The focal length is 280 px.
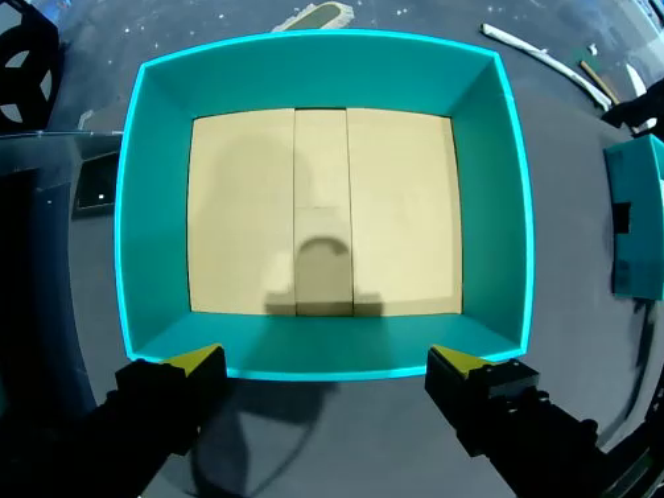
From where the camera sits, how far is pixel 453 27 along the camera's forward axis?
1.103 feet

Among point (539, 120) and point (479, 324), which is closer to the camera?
point (479, 324)

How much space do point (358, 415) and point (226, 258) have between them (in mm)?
278

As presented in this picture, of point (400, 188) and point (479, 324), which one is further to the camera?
point (400, 188)

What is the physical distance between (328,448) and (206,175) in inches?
16.68

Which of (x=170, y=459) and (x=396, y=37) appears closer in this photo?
(x=396, y=37)

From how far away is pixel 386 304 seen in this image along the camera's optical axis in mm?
332

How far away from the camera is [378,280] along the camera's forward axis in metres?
0.332

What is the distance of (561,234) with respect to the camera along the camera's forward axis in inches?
13.44

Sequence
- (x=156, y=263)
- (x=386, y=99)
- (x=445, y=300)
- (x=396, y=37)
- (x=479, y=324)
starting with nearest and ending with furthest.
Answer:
(x=396, y=37)
(x=156, y=263)
(x=479, y=324)
(x=386, y=99)
(x=445, y=300)

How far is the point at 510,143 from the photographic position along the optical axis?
0.209 meters

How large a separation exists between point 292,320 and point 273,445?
221 mm

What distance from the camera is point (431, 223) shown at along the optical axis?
0.333 meters

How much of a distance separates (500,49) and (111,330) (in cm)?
82.8

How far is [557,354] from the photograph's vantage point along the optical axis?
1.129ft

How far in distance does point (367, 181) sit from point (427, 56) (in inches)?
6.52

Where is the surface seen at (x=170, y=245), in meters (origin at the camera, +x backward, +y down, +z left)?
(-0.292, -0.005, 0.190)

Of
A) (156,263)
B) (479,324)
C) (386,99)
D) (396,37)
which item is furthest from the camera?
(386,99)

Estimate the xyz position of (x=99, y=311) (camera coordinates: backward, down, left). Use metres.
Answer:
(-0.338, 0.103, 0.388)

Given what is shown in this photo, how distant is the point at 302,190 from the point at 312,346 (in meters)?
0.181

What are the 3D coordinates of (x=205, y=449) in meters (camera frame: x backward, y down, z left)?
(-0.342, 0.334, 0.213)

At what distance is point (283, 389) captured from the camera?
1.119ft

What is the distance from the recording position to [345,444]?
0.342 m
